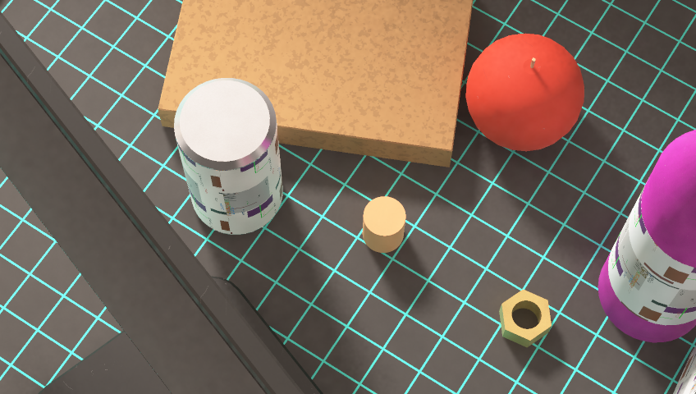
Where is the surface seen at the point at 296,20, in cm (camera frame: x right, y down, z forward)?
(-3.8, -13.0, 102.6)

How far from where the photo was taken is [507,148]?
1.018 meters

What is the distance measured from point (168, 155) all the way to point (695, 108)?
15.43 inches

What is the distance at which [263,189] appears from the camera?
0.933m

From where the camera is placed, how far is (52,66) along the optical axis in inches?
41.03

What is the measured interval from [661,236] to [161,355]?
30.9cm

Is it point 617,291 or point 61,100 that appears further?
point 617,291

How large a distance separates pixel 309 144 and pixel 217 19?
0.380 feet

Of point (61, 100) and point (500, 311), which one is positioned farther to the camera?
point (500, 311)

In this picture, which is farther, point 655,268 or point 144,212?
point 655,268

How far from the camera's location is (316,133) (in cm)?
99.3

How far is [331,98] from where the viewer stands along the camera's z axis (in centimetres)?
100.1

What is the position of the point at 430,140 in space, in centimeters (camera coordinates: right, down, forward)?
(5.9, -4.0, 98.8)

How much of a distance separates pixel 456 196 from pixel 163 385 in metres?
0.249

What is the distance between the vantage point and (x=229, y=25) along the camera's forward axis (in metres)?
1.024

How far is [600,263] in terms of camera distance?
3.230ft

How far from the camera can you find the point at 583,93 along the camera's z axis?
97.8 centimetres
